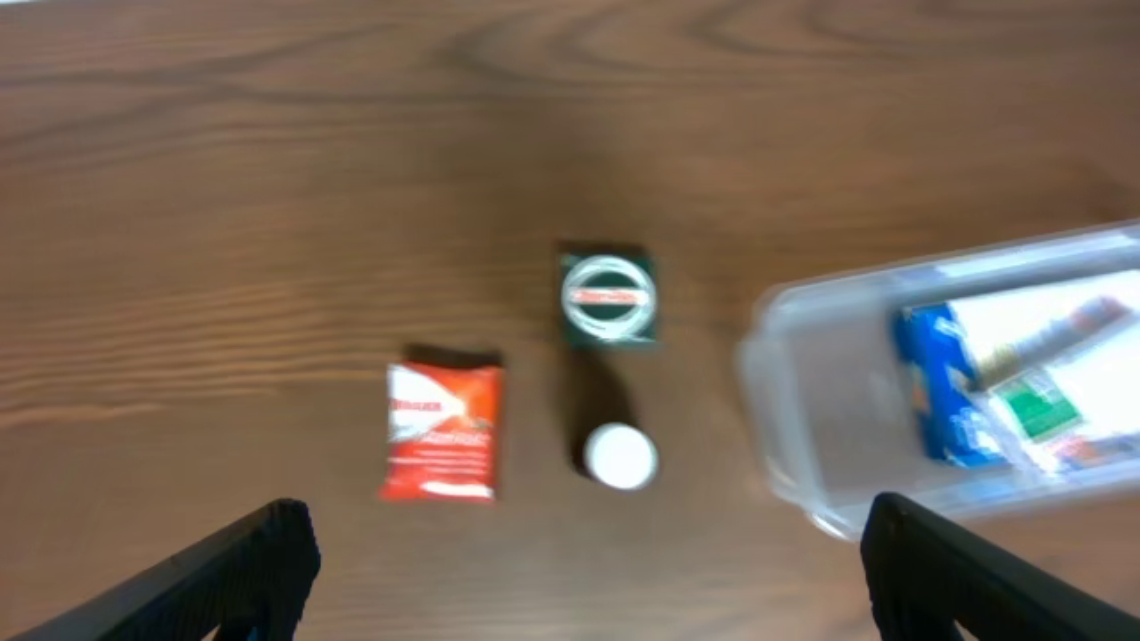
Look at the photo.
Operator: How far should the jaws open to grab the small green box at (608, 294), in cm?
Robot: roughly 6.3 cm
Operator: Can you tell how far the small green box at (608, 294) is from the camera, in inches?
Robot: roughly 15.2 in
